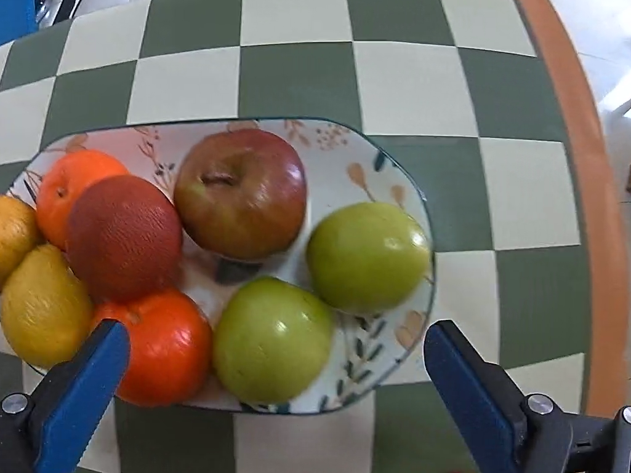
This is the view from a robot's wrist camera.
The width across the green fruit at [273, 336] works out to 5 centimeters.
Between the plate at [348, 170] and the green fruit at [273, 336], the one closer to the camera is the green fruit.
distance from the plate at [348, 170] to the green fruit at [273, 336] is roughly 10 centimeters
